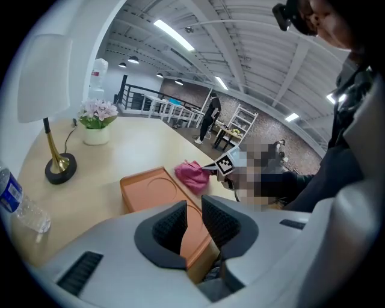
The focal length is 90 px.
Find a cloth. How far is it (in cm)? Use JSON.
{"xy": [191, 175], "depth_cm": 37.7}
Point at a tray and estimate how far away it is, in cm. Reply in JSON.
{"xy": [150, 189], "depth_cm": 21.8}
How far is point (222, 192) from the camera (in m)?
0.42
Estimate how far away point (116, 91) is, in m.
3.19
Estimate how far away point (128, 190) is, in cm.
18.5
